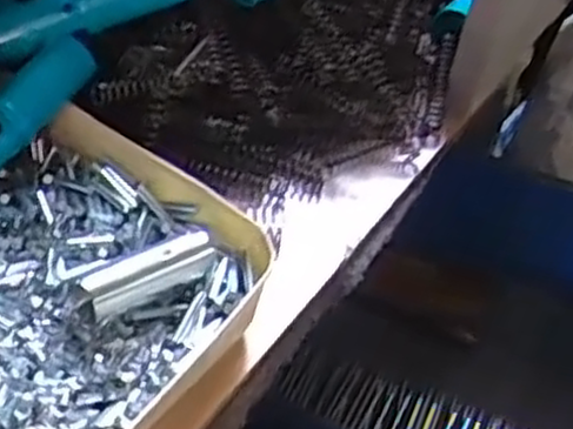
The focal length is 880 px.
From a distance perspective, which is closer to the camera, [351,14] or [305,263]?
[305,263]

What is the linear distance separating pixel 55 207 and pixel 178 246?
74 mm

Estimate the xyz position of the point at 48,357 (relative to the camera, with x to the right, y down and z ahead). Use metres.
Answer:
(-0.100, 0.060, 0.357)

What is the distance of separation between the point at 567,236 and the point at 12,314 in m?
0.529

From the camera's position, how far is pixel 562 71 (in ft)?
2.826

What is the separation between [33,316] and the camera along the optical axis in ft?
1.229

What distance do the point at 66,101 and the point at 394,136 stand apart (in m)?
0.208

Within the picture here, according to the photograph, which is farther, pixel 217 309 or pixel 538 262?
pixel 538 262

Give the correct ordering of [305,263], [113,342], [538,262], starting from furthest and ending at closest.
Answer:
[538,262], [305,263], [113,342]

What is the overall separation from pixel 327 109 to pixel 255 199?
7.6 cm

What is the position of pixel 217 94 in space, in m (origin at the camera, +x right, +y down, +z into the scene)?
(-0.041, -0.069, 0.512)

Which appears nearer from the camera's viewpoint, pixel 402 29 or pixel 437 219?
pixel 402 29

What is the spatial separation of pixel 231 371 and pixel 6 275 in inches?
4.59

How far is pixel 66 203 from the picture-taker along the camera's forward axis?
1.419ft

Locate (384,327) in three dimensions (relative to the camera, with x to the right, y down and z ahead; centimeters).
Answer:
(8.9, 10.7, 84.4)

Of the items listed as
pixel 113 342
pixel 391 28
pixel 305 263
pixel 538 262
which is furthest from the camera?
pixel 538 262

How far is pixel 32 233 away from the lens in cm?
41.5

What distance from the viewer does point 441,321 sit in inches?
33.54

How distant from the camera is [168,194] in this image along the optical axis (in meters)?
0.446

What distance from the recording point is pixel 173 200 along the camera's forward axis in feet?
1.460

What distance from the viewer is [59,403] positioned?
33.7 centimetres

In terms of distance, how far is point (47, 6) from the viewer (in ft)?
1.494

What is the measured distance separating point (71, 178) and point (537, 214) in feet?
1.470
